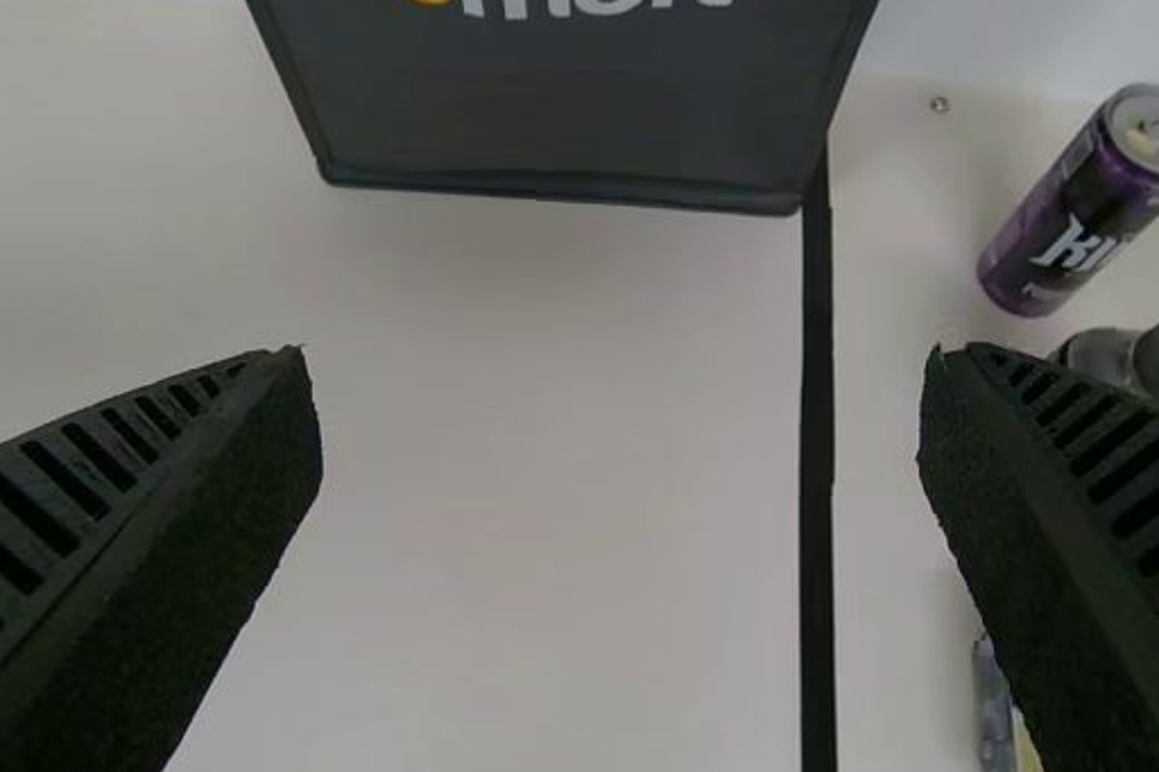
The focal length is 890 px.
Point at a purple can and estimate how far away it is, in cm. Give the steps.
Pixel: (1142, 150)
Endpoints: (1055, 163), (1130, 238)
Size in pixels = √((1130 - 1055)² + (238 - 163)²) = 106 px
Actual size ≈ 5.4 cm
Depth = focal length × actual size / size in pixels = 890 × 5.4 / 106 = 45.3 cm
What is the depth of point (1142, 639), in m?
0.067
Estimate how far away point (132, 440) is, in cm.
9.1
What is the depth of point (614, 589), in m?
0.448
